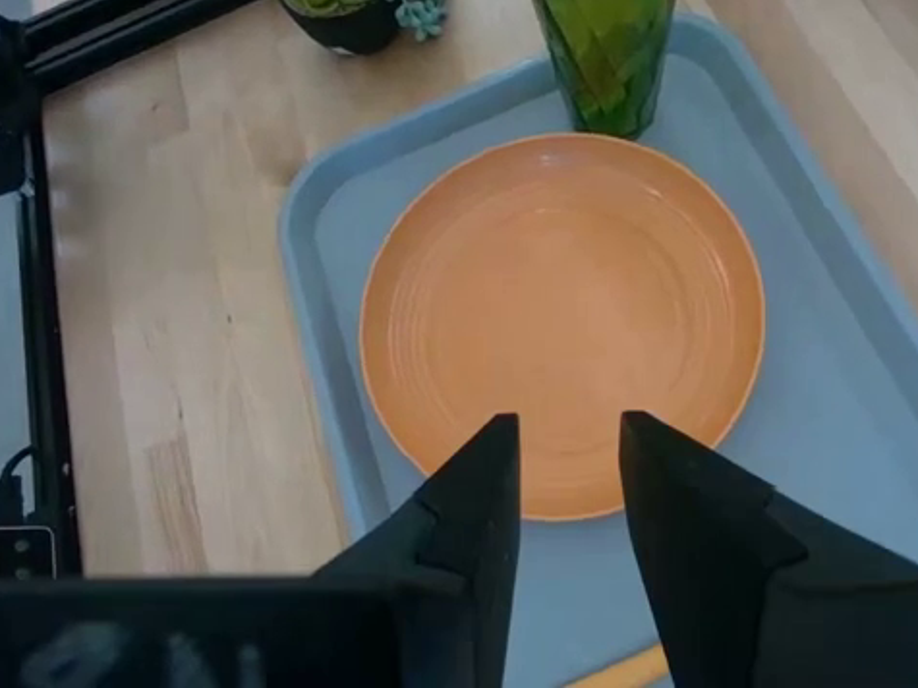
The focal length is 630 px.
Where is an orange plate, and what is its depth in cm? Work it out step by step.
Pixel: (563, 294)
Edge pixels: (393, 436), (727, 208)
Apparent size = √((727 - 393)² + (436 - 208)²) = 404 px
Physical size ≈ 24.9 cm
Depth = focal length × physical size / apparent size = 630 × 24.9 / 404 = 38.8 cm
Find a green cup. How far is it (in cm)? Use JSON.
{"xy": [605, 28], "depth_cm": 33.6}
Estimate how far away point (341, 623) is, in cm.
3.4
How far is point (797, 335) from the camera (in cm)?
38.4
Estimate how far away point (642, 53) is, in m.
0.36
